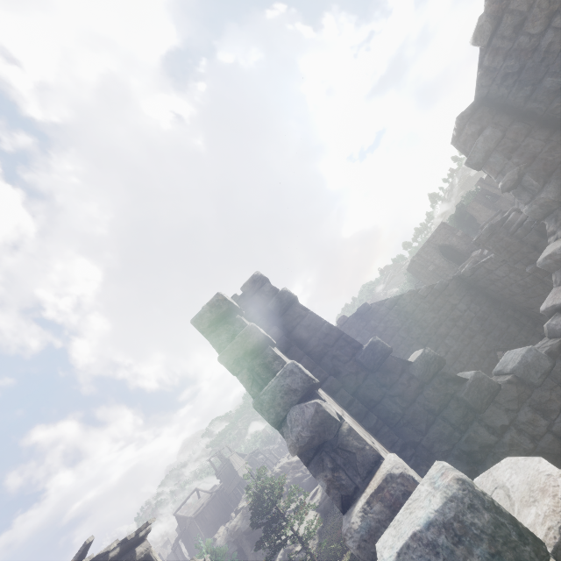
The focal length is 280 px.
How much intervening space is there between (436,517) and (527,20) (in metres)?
9.50

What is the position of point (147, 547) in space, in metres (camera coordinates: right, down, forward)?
(-5.20, 10.45, 10.98)

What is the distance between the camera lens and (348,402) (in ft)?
18.5

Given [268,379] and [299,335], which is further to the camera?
[299,335]

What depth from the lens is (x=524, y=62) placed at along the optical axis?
661cm

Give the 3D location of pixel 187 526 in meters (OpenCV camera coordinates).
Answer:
(-15.80, 41.61, 47.47)

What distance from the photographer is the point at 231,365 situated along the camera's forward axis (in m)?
4.15

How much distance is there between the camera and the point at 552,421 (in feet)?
16.6

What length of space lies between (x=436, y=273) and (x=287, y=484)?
33095mm

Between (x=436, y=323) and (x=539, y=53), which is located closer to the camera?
(x=539, y=53)

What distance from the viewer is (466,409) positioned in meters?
5.39

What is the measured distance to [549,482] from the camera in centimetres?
125

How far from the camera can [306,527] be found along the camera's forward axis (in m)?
20.8

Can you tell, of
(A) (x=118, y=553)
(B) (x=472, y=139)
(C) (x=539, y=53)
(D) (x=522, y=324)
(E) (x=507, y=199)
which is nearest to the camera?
(C) (x=539, y=53)

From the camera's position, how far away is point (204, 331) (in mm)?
4805

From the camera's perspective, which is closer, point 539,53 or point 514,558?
point 514,558

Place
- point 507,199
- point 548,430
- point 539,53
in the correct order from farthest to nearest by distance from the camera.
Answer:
point 507,199 > point 539,53 > point 548,430

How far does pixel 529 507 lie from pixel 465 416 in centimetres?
502

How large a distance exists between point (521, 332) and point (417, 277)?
75.5 ft

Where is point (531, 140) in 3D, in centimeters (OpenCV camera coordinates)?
(640, -356, 715)

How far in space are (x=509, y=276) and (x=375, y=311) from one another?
19.9 ft

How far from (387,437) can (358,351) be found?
5.55 ft

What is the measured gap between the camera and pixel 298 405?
3.18 m
